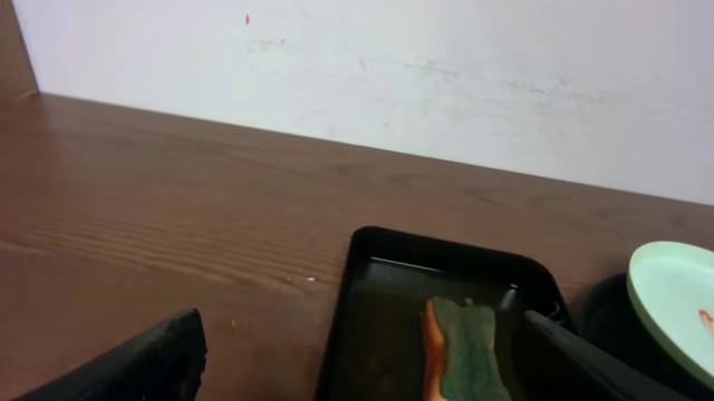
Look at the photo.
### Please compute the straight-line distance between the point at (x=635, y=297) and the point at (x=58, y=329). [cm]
47.0 centimeters

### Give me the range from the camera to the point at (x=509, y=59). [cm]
52.8 centimeters

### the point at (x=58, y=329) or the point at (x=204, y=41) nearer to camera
the point at (x=58, y=329)

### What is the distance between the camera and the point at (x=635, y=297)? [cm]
32.8 centimeters

